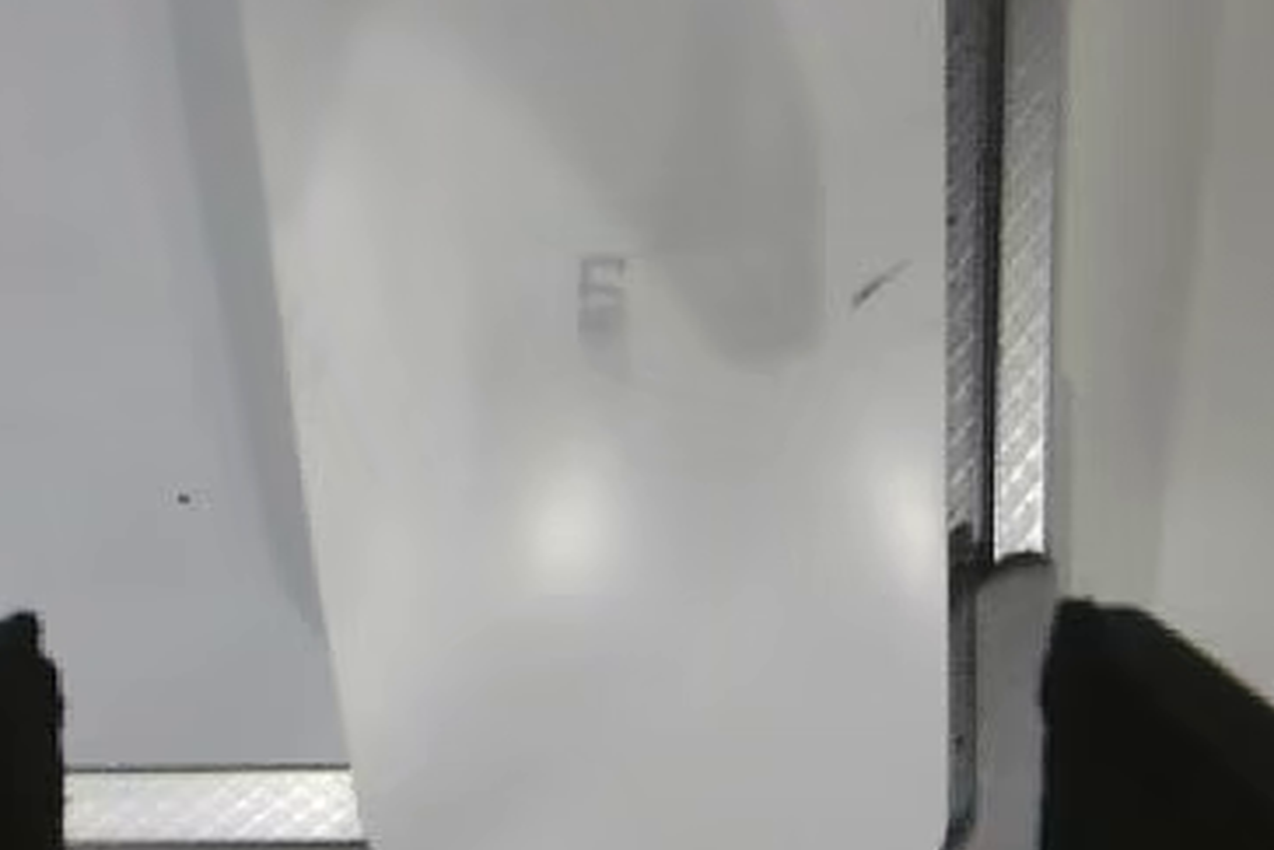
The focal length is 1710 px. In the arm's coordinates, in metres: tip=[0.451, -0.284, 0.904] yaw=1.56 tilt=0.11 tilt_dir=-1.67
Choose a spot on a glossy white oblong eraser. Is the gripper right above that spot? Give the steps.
Glossy white oblong eraser: at (603, 257)
Where the gripper would land: (586, 422)
Offset right in the image ≈ 0.002 m
Offset up in the image ≈ 0.017 m
Image right, in the arm's axes = (cos(yaw), sin(yaw)) = (cos(1.56), sin(1.56)) = (0.011, 1.000)
Image up, in the arm's axes = (-sin(yaw), cos(yaw)) = (-1.000, 0.011)
Move = offset right × image right + offset up × image up = 0.002 × (0.011, 1.000) + 0.017 × (-1.000, 0.011) = (-0.017, 0.002) m
New position = tip + move = (0.451, -0.284) + (-0.017, 0.002) = (0.434, -0.282) m
Distance to move = √((-0.017)² + 0.002²) = 0.017 m
Lined up (within 0.02 m)? 0.017 < 0.02, so yes
